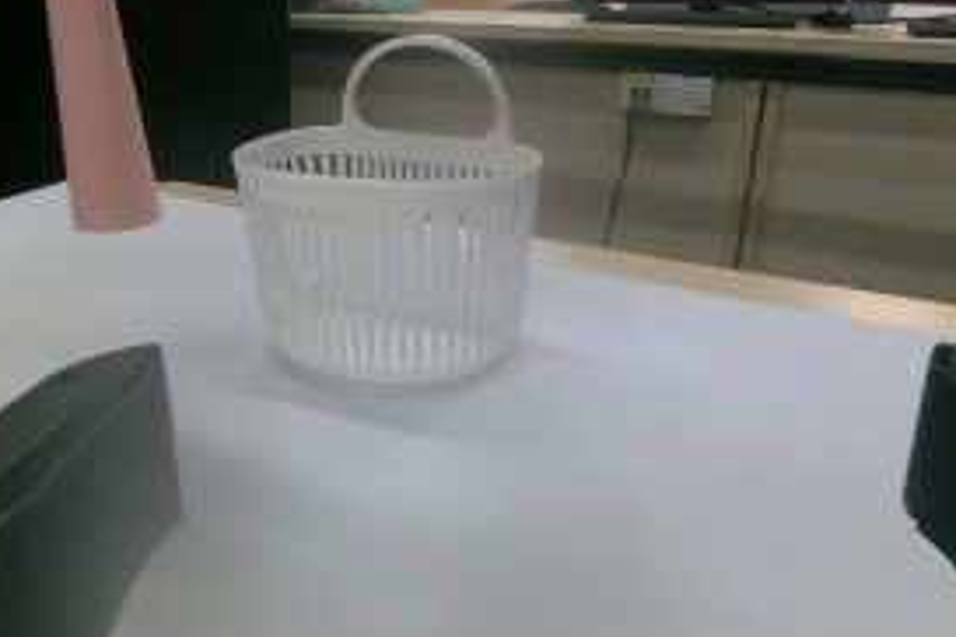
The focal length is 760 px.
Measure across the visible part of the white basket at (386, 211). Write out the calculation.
Physical span ≈ 12.8 cm
Edge pixels: (249, 241), (535, 189)
Apparent span = √((535 - 249)² + (241 - 189)²) = 291 px
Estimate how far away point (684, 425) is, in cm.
31.0
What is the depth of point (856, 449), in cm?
29.4
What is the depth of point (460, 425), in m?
0.309
